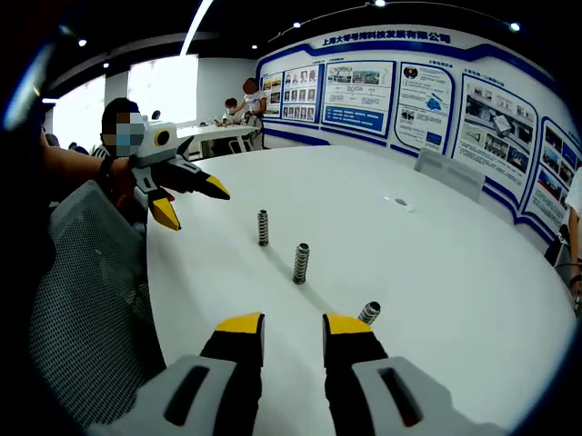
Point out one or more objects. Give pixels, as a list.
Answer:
- mesh chair [91,301]

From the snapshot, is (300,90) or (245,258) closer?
(245,258)

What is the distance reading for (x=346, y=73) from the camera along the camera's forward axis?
6.775ft

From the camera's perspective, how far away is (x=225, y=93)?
142.90 inches

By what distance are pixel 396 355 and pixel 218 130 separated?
248.1 centimetres

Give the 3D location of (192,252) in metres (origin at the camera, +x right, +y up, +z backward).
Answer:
(-0.161, -0.046, -0.268)

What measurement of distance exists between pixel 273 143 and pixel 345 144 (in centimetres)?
210.1

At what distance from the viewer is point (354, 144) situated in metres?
2.497

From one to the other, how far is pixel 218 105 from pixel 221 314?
4.923 metres

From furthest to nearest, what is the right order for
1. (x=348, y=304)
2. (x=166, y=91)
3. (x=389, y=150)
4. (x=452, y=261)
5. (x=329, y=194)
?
1. (x=166, y=91)
2. (x=389, y=150)
3. (x=329, y=194)
4. (x=452, y=261)
5. (x=348, y=304)

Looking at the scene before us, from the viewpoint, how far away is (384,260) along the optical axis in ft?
0.929

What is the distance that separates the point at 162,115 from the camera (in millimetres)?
3004

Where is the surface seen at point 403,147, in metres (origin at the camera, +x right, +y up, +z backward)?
(1.295, 0.911, -1.901)

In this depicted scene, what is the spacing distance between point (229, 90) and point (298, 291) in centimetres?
504.3

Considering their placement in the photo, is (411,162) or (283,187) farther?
(411,162)

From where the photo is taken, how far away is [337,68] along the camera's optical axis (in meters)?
2.123

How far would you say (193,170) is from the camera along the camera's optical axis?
0.843 feet

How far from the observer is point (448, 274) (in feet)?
0.823
